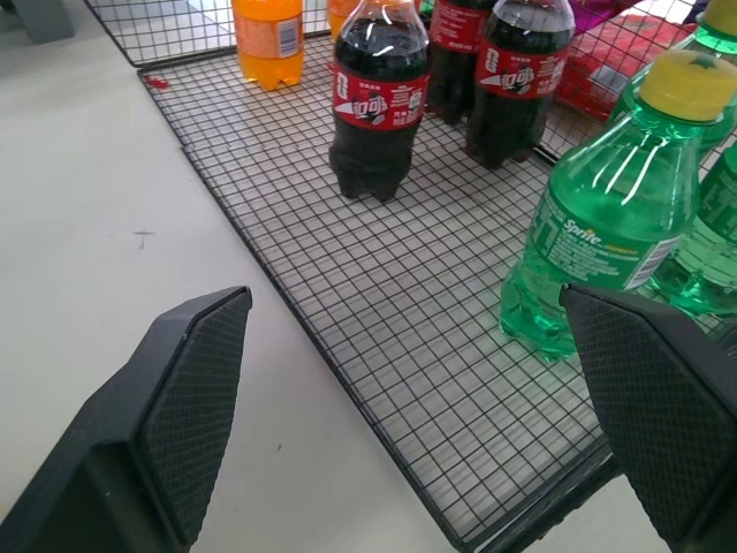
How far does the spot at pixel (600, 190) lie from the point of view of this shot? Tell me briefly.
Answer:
About 18.7 cm.
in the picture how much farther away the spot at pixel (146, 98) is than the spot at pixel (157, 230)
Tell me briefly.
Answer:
Roughly 10.4 cm farther from the camera.
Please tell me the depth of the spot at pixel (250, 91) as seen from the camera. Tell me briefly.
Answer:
Close to 43.3 cm.
